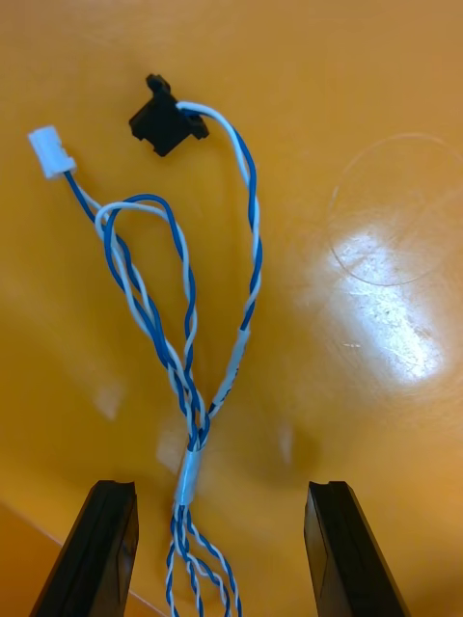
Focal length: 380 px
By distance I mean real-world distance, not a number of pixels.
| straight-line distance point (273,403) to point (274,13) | 9 centimeters |
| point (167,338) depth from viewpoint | 9 centimeters |
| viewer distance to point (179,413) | 10 centimeters |
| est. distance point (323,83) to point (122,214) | 5 centimeters |
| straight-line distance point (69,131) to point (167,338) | 5 centimeters |
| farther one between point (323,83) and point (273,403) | point (273,403) |
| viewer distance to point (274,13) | 7 centimeters |
